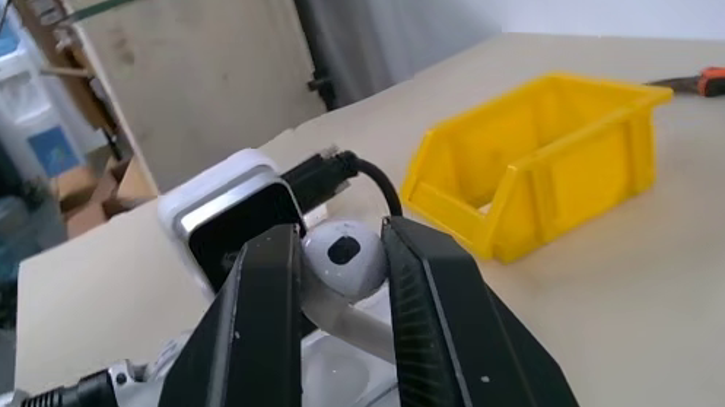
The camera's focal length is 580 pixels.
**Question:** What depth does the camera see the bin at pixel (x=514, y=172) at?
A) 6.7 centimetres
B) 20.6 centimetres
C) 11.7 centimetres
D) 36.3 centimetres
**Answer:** D) 36.3 centimetres

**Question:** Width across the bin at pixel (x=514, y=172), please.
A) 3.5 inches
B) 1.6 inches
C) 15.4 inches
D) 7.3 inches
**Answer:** D) 7.3 inches

